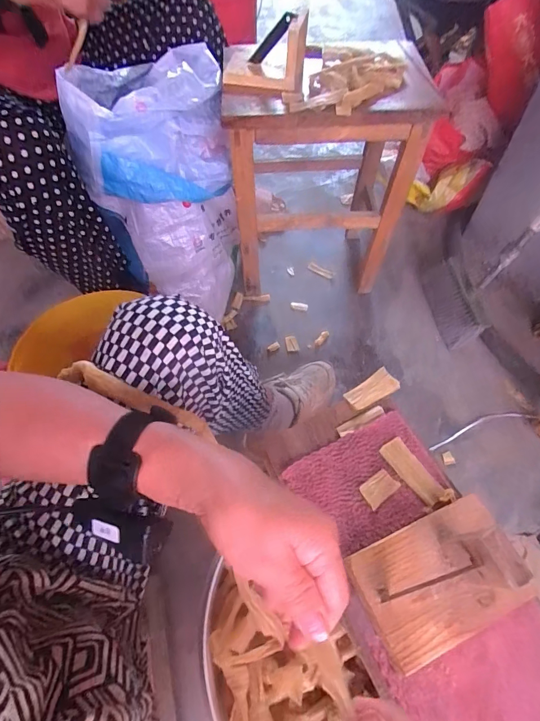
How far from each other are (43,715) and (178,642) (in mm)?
420

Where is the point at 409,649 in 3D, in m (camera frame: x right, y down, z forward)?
(0.112, 0.231, 0.307)

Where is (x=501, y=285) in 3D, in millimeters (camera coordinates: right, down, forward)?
(555, -180, 920)

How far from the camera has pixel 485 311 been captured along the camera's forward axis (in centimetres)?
95.7

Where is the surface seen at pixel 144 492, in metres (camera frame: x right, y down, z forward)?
(-0.087, 0.091, 0.265)

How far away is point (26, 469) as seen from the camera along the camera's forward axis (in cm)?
27.6

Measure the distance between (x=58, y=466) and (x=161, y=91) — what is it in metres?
0.603

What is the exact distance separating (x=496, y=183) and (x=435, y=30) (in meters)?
0.779

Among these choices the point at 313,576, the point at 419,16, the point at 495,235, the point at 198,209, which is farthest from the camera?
the point at 419,16

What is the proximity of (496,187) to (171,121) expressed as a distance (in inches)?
30.24

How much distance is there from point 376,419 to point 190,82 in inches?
23.56

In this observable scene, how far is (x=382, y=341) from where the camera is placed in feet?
2.932

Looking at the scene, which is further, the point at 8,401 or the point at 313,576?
the point at 8,401

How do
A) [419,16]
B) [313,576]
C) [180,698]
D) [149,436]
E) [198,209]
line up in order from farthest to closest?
[419,16], [198,209], [180,698], [149,436], [313,576]

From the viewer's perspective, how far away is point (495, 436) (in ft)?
2.518

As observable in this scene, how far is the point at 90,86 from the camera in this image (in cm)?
67.9

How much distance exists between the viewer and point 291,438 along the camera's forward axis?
0.423 meters

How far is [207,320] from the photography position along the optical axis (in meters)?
0.387

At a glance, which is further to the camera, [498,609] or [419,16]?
[419,16]

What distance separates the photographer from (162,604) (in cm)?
60.8

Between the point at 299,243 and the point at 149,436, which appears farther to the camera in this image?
the point at 299,243

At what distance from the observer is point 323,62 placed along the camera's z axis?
0.665 m

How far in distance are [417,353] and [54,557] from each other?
0.739 meters
